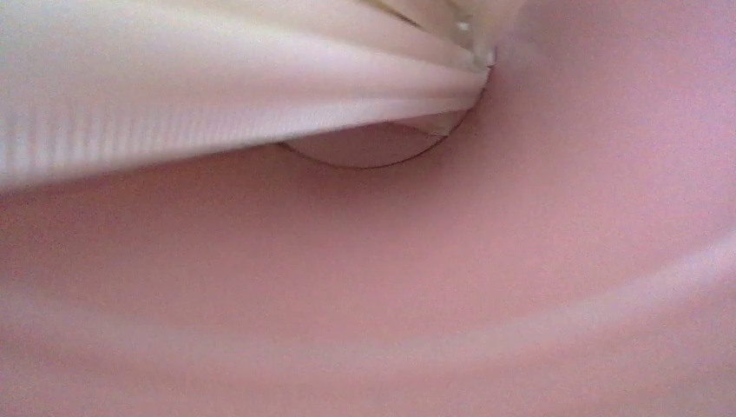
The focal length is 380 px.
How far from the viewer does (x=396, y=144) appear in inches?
6.08
